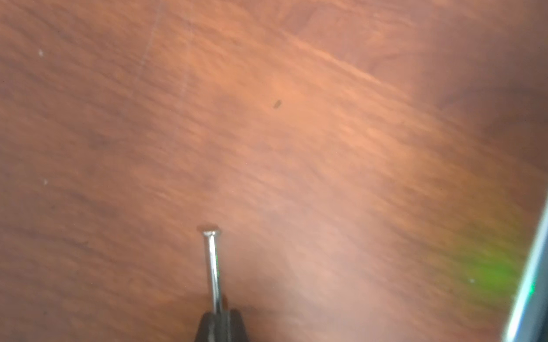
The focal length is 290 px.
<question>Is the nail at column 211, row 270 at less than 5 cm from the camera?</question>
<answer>no</answer>
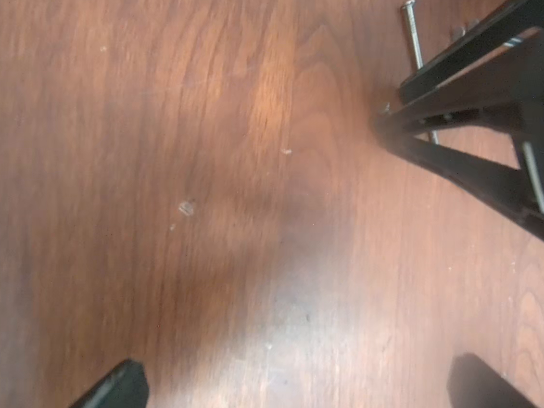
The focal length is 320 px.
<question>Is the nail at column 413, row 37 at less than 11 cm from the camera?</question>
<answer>no</answer>
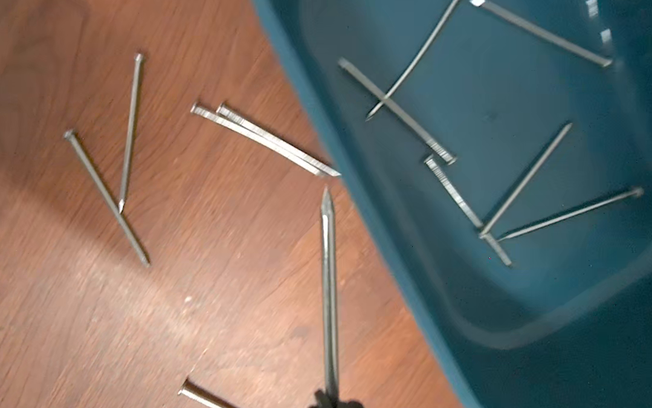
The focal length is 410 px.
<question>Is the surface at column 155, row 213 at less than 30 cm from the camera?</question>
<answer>yes</answer>
